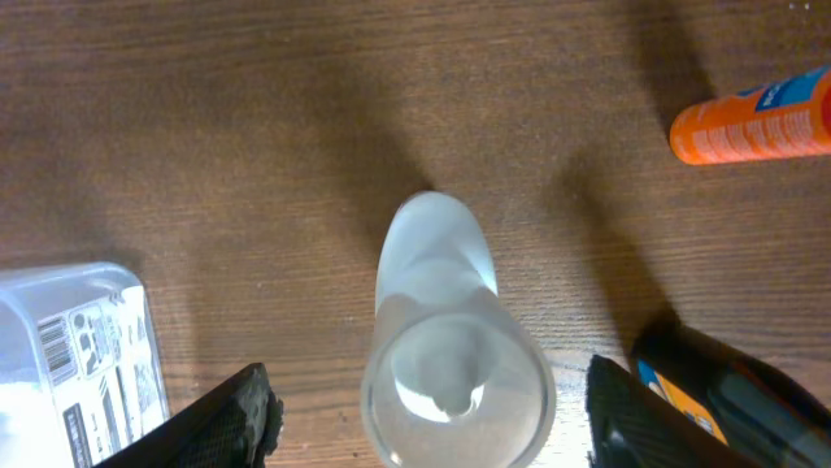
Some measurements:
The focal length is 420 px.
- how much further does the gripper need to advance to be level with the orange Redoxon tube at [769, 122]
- 73 mm.
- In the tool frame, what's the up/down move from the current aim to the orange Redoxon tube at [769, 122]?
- Up by 46 mm.
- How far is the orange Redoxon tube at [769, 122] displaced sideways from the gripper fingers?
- Right by 120 mm.
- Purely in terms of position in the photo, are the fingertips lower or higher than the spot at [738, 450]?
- Higher.
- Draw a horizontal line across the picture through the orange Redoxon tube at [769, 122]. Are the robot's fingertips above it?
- No.
